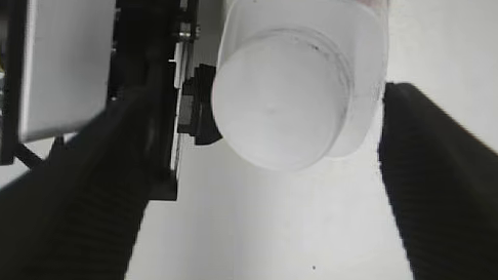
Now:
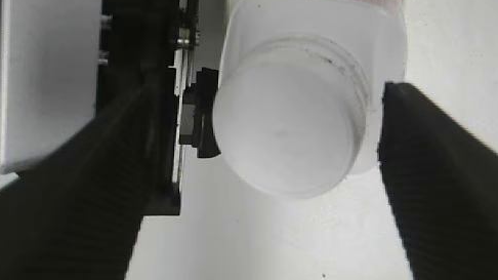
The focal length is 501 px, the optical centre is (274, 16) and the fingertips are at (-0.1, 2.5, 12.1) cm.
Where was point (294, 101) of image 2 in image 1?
[285, 82]
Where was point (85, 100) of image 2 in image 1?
[101, 76]
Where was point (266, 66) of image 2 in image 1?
[261, 50]
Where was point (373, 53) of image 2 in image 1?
[356, 43]
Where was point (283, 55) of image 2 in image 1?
[276, 42]
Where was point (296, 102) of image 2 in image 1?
[287, 82]
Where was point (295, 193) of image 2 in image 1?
[284, 165]
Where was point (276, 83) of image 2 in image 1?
[269, 65]
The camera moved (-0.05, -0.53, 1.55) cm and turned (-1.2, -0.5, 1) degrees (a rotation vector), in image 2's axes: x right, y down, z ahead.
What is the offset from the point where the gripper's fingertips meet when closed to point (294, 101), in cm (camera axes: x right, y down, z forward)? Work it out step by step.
Match in image 1: (285, 82)
Lens distortion: small
With the camera's turn undone = (285, 82) rotated by (1.2, 0.5, -1) degrees = (290, 71)
Disparity in y = 71 - 101 = -30 px
Pixels from centre = 71 - 16 = 55 px
Depth = (focal length · move down - pixels from centre · move ahead) / disparity = (501 · (-0.53) - 55 · 1.55) / (-30) = (-265.53 - 85.25) / (-30) = -350.78 / (-30) = 11.7 cm
Right of the camera = (x - centre x) · depth / focal length = (294 - 274) · 11.7 / 501 = 0.5 cm
Down from the camera = (y - centre y) · depth / focal length = (101 - 16) · 11.7 / 501 = 2.0 cm
Offset = (right, down, depth) - fingertips = (0.5, 2.0, 11.7) - (-0.1, 2.5, 12.1) = (0.6, -0.5, -0.4) cm
Would the fingertips close on that exact spot? yes
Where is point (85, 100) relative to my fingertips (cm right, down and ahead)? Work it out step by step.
Match in image 1: (101, 76)
Lens distortion: small
With the camera's turn undone = (101, 76) rotated by (1.2, 0.5, -1) degrees = (107, 68)
Disparity in y = 68 - 100 = -32 px
Pixels from centre = 68 - 16 = 52 px
Depth = (focal length · move down - pixels from centre · move ahead) / disparity = (501 · (-0.53) - 52 · 1.55) / (-32) = (-265.53 - 80.6) / (-32) = -346.13 / (-32) = 10.8 cm
Right of the camera = (x - centre x) · depth / focal length = (85 - 274) · 10.8 / 501 = -4.1 cm
Down from the camera = (y - centre y) · depth / focal length = (100 - 16) · 10.8 / 501 = 1.8 cm
Offset = (right, down, depth) - fingertips = (-4.1, 1.8, 10.8) - (-0.1, 2.5, 12.1) = (-4.0, -0.7, -1.3) cm
Would the fingertips close on that exact spot? maybe
